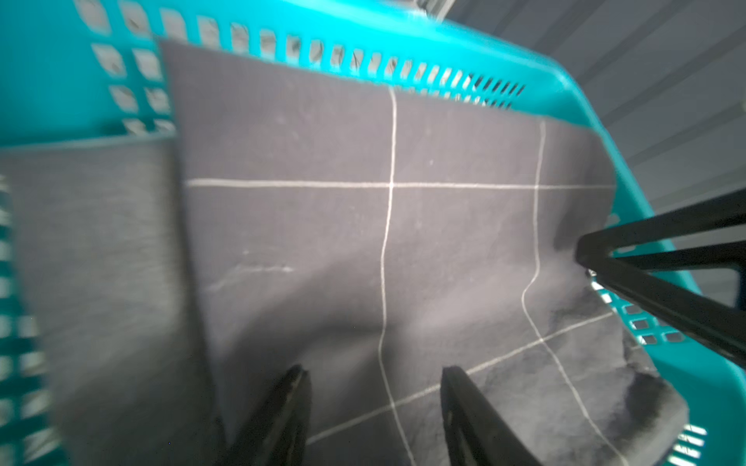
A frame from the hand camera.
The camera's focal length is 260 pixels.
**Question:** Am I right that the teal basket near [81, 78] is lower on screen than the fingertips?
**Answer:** no

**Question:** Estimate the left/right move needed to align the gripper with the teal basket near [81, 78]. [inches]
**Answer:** left: 4.0in

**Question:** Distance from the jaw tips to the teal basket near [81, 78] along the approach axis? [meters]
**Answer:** 0.043m

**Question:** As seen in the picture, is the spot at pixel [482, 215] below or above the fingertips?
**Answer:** above

